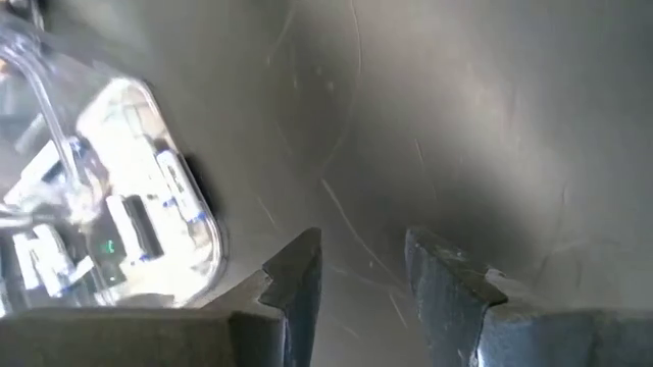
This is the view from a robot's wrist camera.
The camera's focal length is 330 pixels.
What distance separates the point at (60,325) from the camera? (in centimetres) Approx. 3.6 cm
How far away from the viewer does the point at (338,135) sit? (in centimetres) Approx. 16.4 cm
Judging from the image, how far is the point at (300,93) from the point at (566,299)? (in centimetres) Approx. 14.8 cm
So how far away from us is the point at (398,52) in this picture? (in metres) Approx. 0.154 m
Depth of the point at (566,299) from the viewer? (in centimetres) Approx. 12.6 cm
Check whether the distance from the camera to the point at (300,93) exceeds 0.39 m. No
